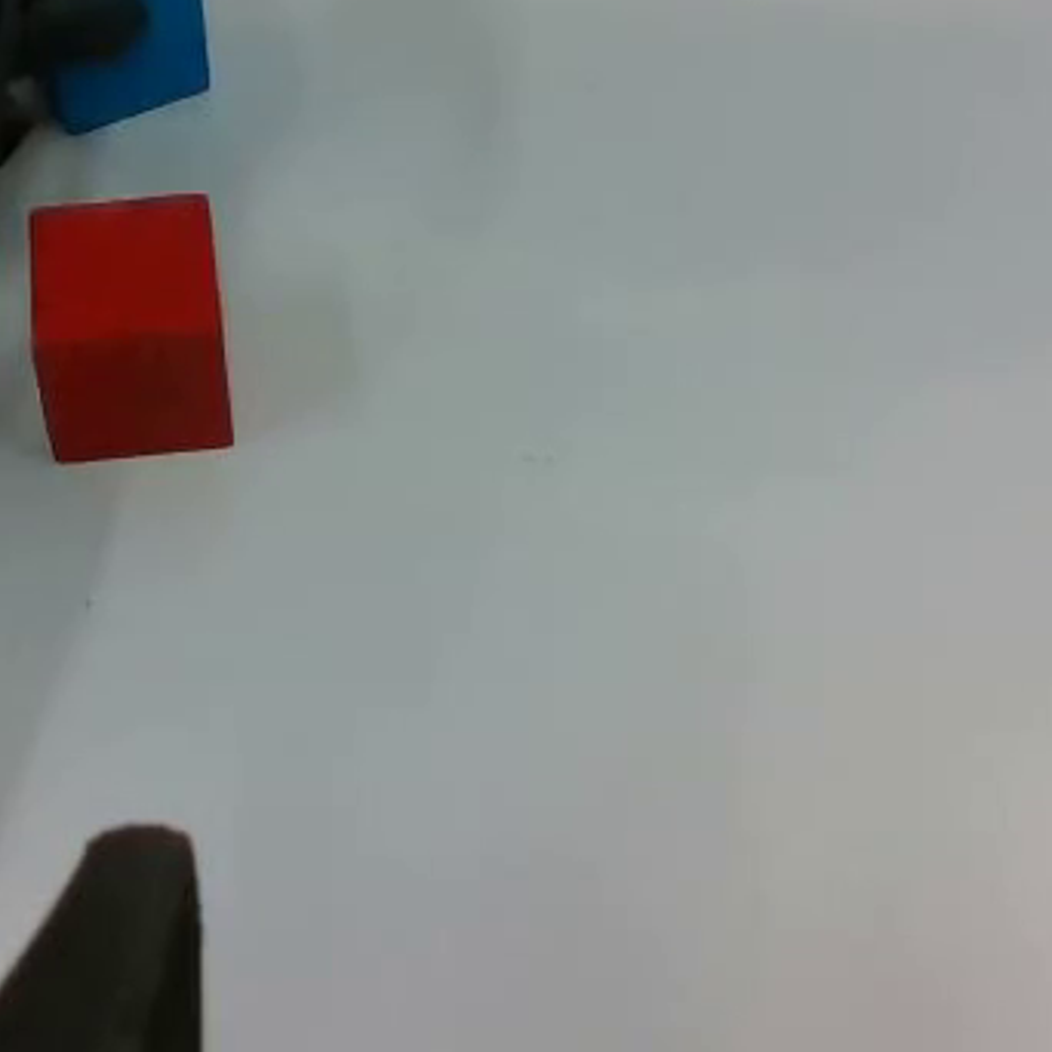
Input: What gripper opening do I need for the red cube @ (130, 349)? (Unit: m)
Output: 0.046
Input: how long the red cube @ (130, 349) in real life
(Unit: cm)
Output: 6.5
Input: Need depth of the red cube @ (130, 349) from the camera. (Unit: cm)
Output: 46.5
